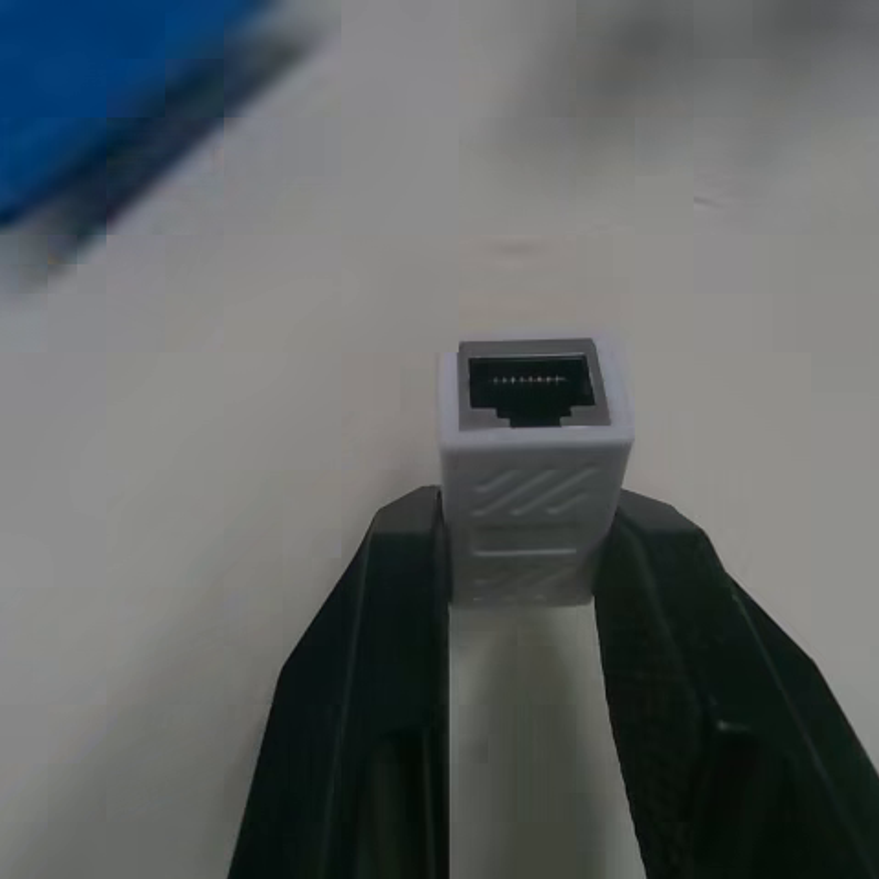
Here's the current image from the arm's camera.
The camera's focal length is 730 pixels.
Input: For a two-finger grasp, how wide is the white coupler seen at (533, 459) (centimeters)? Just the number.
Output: 2.0
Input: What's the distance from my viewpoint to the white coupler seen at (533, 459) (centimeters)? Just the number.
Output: 7.8
